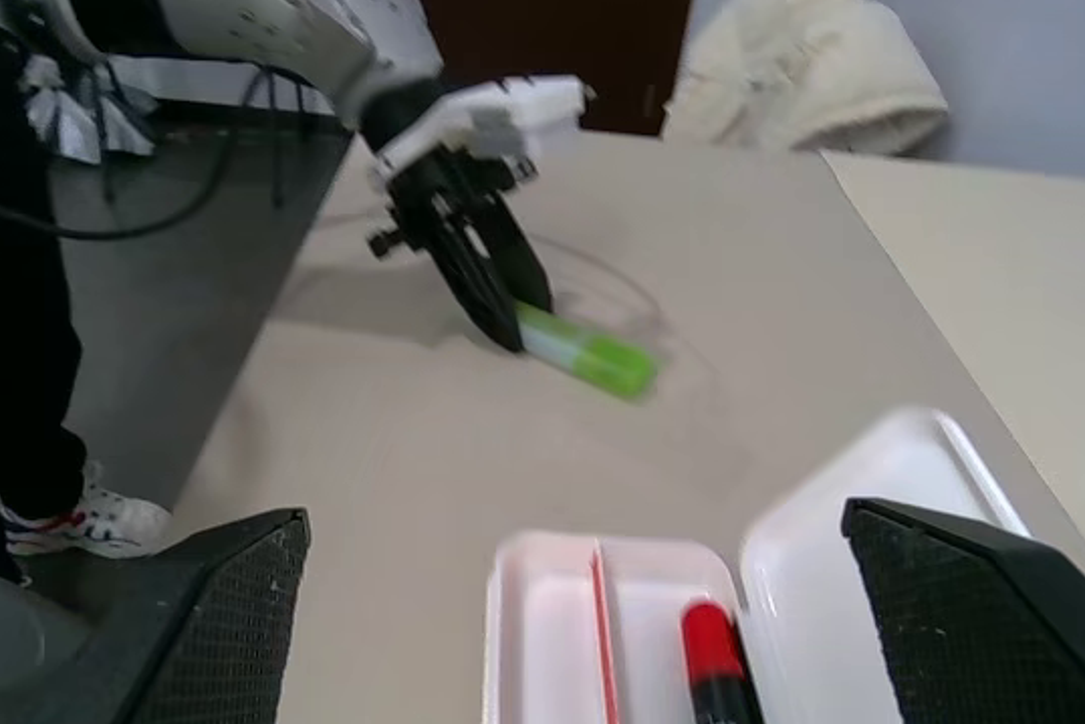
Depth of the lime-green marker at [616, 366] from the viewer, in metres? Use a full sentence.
The z-distance from the camera to the lime-green marker at [616, 366] is 0.387 metres.

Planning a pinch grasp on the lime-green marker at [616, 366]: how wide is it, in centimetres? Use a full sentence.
The real width of the lime-green marker at [616, 366] is roughly 2.6 centimetres.

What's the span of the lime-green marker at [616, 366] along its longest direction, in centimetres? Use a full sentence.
The longest measurement of the lime-green marker at [616, 366] is around 7.1 centimetres.

